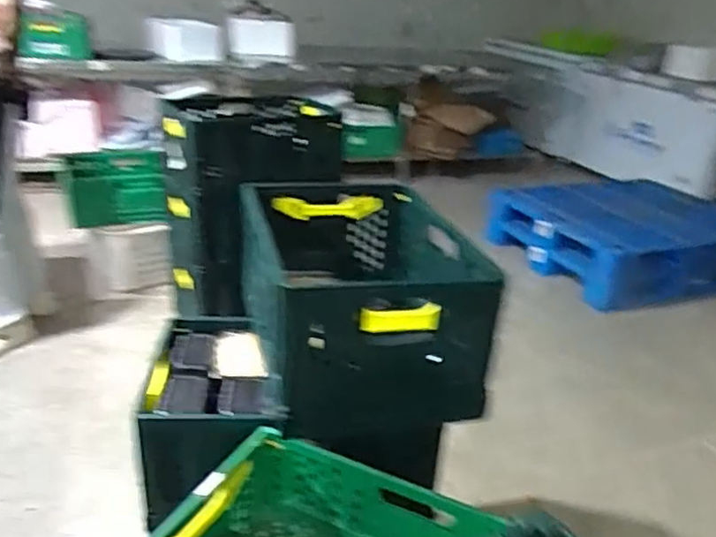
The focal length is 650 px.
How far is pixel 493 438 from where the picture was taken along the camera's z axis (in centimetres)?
221.5

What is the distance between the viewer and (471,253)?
4.579 feet

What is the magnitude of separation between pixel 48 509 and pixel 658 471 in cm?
190.1

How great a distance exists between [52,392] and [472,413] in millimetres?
1692

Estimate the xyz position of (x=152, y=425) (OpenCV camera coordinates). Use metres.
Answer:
(-0.395, 0.302, 1.238)

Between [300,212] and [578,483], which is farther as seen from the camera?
[578,483]

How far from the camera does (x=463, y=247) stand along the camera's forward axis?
139.7 cm

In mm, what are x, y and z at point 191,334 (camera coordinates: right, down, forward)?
(-407, 162, 1586)

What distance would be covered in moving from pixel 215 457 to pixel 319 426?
0.22 metres

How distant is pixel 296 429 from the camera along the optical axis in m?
1.18

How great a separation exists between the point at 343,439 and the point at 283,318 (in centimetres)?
27.9

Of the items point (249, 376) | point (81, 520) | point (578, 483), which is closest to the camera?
point (249, 376)

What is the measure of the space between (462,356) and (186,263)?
1797 millimetres

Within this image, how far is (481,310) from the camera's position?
115.8 centimetres

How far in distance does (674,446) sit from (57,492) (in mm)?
2030

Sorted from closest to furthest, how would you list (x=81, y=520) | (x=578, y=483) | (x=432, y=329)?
(x=432, y=329) → (x=81, y=520) → (x=578, y=483)

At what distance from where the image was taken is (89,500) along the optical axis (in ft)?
6.16

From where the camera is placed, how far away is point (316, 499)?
3.868ft

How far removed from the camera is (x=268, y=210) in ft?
5.45

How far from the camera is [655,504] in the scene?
1.94 m

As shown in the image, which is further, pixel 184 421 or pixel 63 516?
pixel 63 516

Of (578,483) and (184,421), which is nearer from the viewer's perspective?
(184,421)

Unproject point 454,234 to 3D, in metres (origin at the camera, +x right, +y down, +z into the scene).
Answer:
(0.213, -0.073, 1.437)
